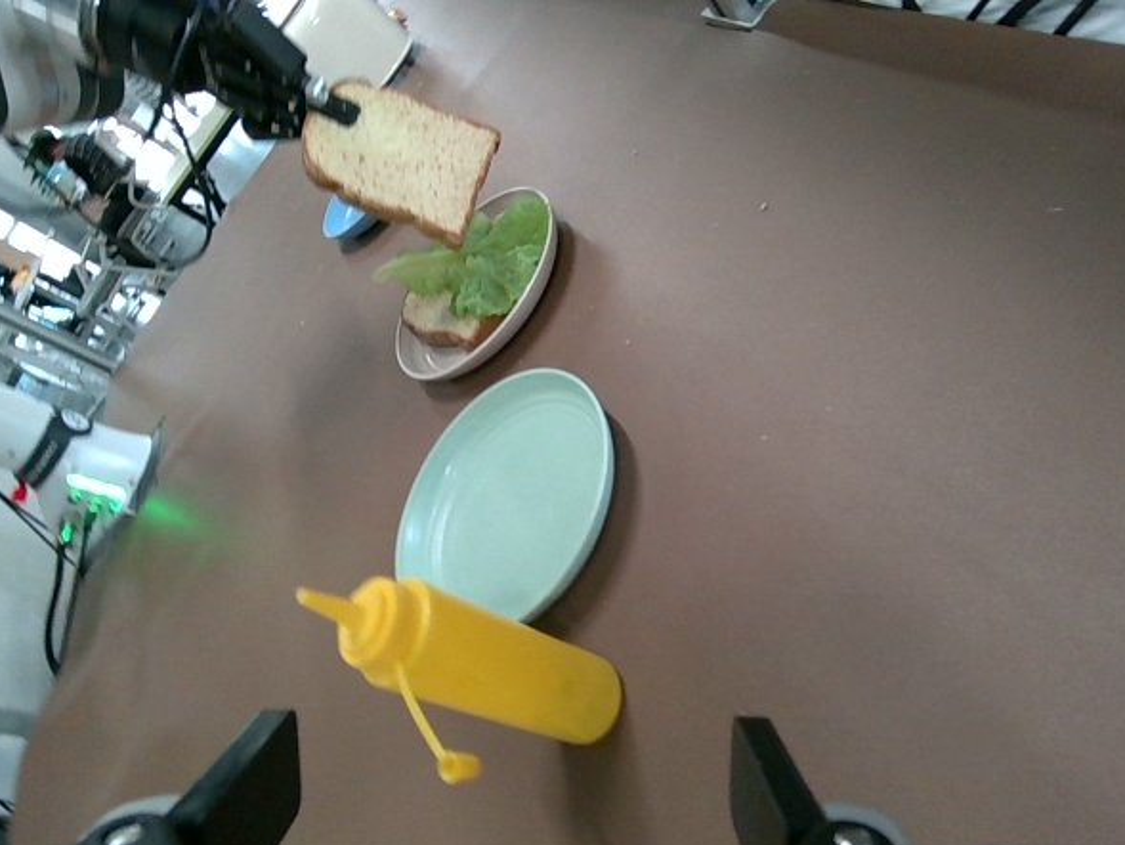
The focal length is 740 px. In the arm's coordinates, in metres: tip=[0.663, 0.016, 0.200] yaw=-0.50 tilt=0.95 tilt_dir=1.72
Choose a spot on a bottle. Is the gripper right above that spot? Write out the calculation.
Bottle: at (419, 641)
Where the gripper would land: (867, 819)
Offset right in the picture ≈ -0.096 m
Offset up in the picture ≈ 0.057 m
Picture right, in the arm's axes = (cos(yaw), sin(yaw)) = (cos(-0.50), sin(-0.50)) = (0.878, -0.479)
Picture up, in the arm's axes = (-sin(yaw), cos(yaw)) = (0.479, 0.878)
Move = offset right · picture right + offset up · picture up = -0.096 · (0.878, -0.479) + 0.057 · (0.479, 0.878) = (-0.057, 0.096) m
New position = tip + move = (0.663, 0.016) + (-0.057, 0.096) = (0.606, 0.112) m
Length of the move = √((-0.057)² + 0.096²) = 0.112 m
Lined up (within 0.02 m)? 0.112 ≥ 0.02, so no
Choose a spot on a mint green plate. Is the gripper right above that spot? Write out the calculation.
Mint green plate: at (512, 488)
Where the gripper would land: (867, 819)
Offset right in the picture ≈ -0.196 m
Offset up in the picture ≈ 0.231 m
Picture right, in the arm's axes = (cos(yaw), sin(yaw)) = (cos(-0.50), sin(-0.50)) = (0.878, -0.479)
Picture up, in the arm's axes = (-sin(yaw), cos(yaw)) = (0.479, 0.878)
Move = offset right · picture right + offset up · picture up = -0.196 · (0.878, -0.479) + 0.231 · (0.479, 0.878) = (-0.061, 0.297) m
New position = tip + move = (0.663, 0.016) + (-0.061, 0.297) = (0.602, 0.313) m
Length of the move = √((-0.061)² + 0.297²) = 0.303 m
Lined up (within 0.02 m)? 0.303 ≥ 0.02, so no
